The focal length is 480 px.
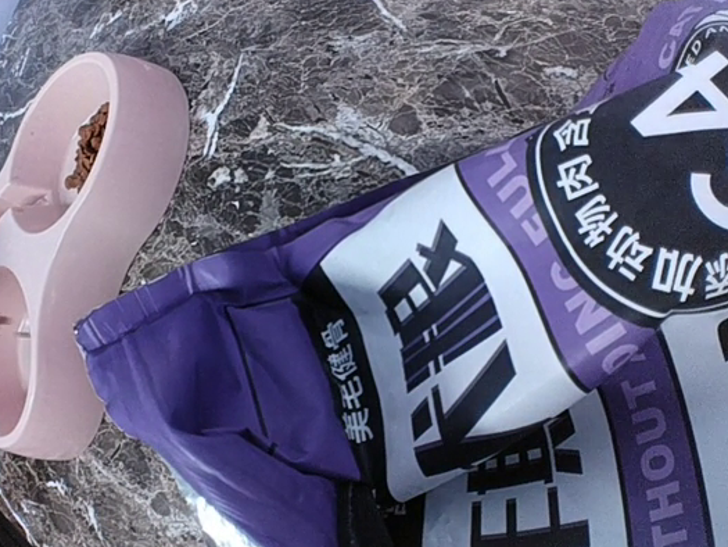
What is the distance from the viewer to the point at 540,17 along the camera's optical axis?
8.03 inches

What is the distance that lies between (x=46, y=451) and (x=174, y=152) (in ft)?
0.72

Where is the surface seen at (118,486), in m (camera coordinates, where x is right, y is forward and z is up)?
(-0.158, 0.261, -0.141)

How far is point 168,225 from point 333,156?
0.11m

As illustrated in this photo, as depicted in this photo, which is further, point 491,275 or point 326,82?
point 326,82

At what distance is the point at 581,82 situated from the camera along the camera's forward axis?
0.634 feet

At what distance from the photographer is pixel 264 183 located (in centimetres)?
24.8

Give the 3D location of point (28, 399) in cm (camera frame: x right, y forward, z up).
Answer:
(-20.3, 23.3, -7.9)

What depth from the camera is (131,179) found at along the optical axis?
0.817ft

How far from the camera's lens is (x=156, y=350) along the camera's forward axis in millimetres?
84

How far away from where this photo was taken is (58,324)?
245 mm

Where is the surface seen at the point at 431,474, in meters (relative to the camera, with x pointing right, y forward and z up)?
(0.014, 0.090, -0.041)

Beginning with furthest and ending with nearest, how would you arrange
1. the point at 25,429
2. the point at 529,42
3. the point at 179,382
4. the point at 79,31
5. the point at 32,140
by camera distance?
the point at 79,31 → the point at 32,140 → the point at 25,429 → the point at 529,42 → the point at 179,382

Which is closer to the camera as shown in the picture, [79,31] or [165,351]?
[165,351]

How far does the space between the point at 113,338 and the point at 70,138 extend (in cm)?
31.0

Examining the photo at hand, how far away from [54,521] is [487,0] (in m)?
0.46

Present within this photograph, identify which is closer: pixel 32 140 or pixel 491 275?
pixel 491 275

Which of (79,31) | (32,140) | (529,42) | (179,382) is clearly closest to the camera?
(179,382)

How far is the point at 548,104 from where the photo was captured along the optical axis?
0.20 m

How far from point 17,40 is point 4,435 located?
478 mm

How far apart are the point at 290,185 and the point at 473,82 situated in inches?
4.19

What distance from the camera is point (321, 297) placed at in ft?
0.37

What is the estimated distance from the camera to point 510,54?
0.21 meters
